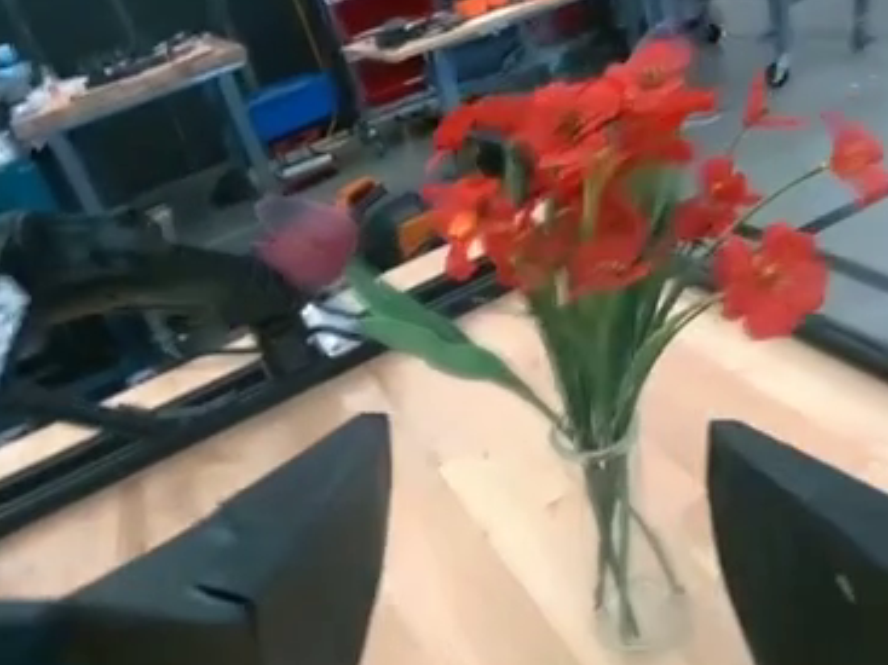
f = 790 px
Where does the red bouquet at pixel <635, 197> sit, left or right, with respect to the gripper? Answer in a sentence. I'm going with right.
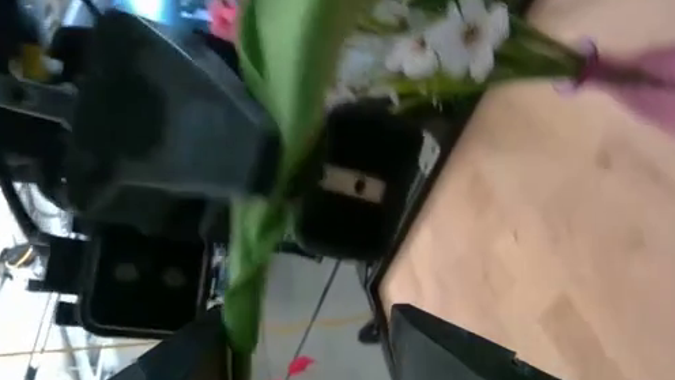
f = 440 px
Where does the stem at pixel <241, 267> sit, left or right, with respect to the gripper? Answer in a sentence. I'm going with left.
